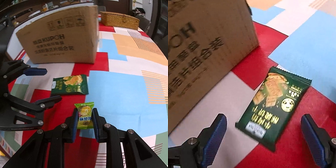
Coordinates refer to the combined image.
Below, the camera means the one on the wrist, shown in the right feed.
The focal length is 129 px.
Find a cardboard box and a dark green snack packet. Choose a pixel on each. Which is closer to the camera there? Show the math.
Cardboard box: pixel (171, 45), depth: about 8.6 cm
Dark green snack packet: pixel (273, 107), depth: about 13.2 cm
Comparison: 8.6 < 13.2
Closer: cardboard box
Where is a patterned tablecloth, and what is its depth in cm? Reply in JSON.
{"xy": [328, 41], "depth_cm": 16.8}
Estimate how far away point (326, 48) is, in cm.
16.4
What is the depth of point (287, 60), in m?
0.166
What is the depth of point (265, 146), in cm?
12.3
